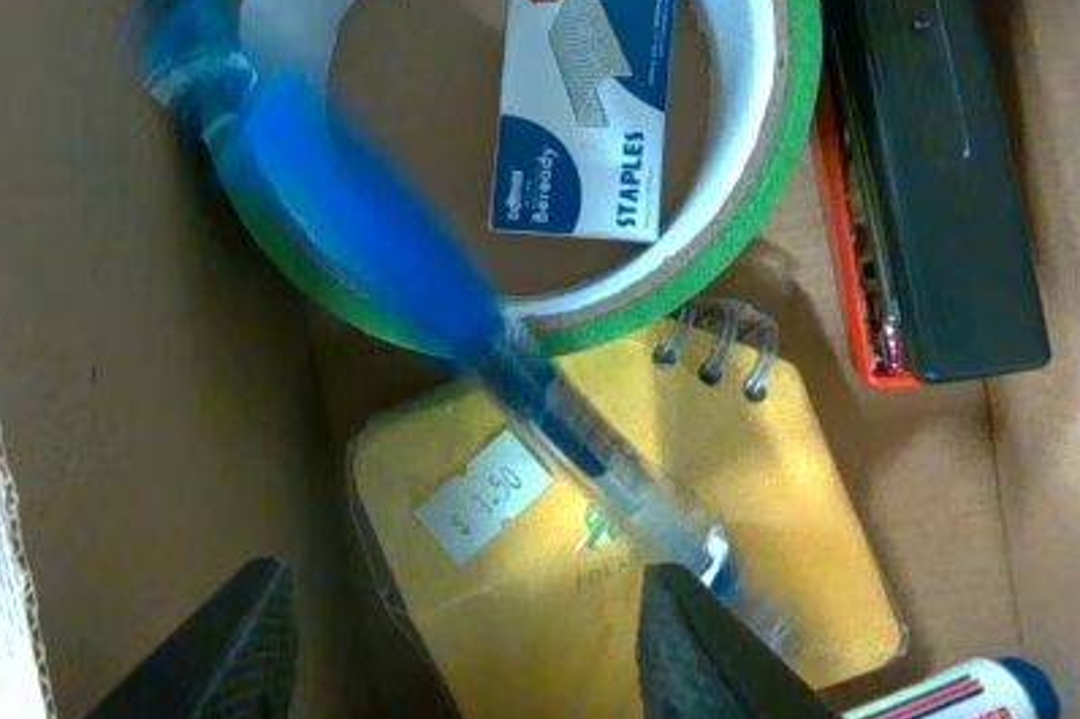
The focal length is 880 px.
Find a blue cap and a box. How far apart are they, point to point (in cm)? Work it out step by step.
Blue cap: at (1048, 709), depth: about 16.0 cm
Box: at (590, 50), depth: about 15.8 cm
Gap in the image plane: about 14.7 cm
Depth gap = 16.0 - 15.8 = 0.2 cm
Straight-line distance = sqrt(gap in the image plane^2 + depth gap^2) = sqrt(14.7^2 + 0.2^2) = 14.7 cm
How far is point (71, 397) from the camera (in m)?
0.10
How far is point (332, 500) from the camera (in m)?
0.17
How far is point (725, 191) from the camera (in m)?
0.13
